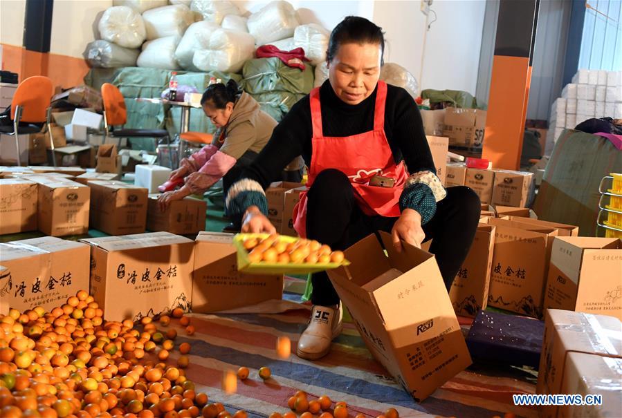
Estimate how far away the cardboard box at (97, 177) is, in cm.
357.9
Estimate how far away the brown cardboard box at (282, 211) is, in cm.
297.7
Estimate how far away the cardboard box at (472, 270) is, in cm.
221.5
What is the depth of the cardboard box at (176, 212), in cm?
327.0
